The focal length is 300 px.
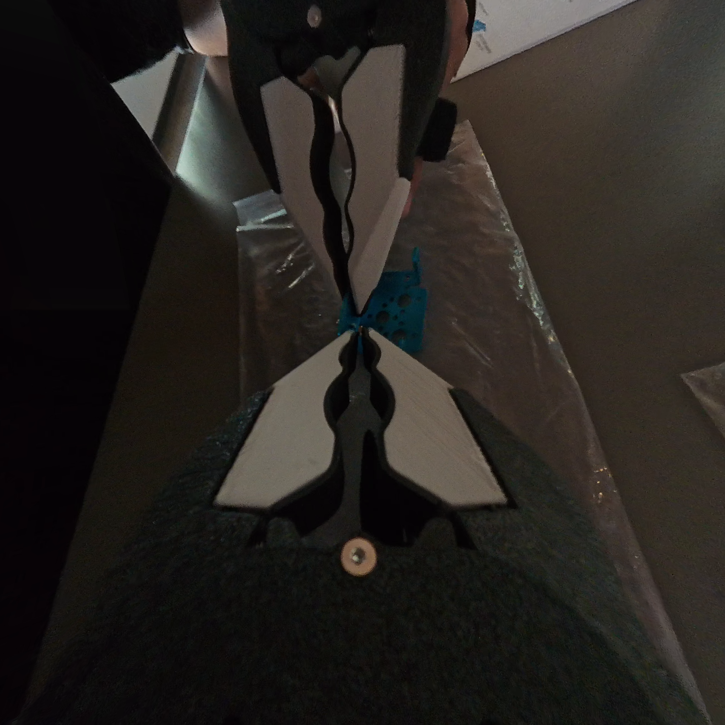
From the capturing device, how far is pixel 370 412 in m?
0.161

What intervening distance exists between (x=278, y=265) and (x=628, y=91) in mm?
236

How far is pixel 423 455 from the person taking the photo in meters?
0.074

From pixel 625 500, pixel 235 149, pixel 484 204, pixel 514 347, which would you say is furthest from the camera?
pixel 235 149

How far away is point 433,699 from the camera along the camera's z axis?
0.124ft

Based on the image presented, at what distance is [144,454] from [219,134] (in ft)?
0.936

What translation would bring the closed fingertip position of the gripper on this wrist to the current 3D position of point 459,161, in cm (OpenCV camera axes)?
(6.3, -11.5, 4.4)

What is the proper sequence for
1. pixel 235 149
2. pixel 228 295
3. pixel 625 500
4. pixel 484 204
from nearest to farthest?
pixel 625 500 < pixel 484 204 < pixel 228 295 < pixel 235 149

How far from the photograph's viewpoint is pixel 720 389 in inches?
4.85

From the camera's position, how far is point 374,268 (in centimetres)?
14.4

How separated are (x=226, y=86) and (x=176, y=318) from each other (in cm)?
25.9

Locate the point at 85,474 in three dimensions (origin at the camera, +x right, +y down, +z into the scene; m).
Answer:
(-0.183, 0.074, 0.201)

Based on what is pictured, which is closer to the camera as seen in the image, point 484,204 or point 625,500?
point 625,500

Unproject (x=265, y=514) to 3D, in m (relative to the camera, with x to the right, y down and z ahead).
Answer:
(-0.020, 0.031, 0.062)

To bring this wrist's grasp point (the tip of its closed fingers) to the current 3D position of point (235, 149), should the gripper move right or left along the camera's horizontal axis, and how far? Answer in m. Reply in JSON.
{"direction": "left", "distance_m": 0.112}

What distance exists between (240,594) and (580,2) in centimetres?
36.5

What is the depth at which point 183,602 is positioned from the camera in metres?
0.046

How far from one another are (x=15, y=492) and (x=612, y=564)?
0.951ft

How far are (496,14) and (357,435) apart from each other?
32.3 cm

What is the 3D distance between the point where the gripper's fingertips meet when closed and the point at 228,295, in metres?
0.119

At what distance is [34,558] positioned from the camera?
0.173 metres

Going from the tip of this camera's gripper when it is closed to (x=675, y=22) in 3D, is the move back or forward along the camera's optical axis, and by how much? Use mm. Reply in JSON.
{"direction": "forward", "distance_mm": 31}

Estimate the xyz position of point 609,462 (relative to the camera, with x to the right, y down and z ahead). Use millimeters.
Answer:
(102, 41, 126)

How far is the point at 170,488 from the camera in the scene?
0.068 meters

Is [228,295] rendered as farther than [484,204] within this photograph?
Yes

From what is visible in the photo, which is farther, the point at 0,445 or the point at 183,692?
the point at 0,445

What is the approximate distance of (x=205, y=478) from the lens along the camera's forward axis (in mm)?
69
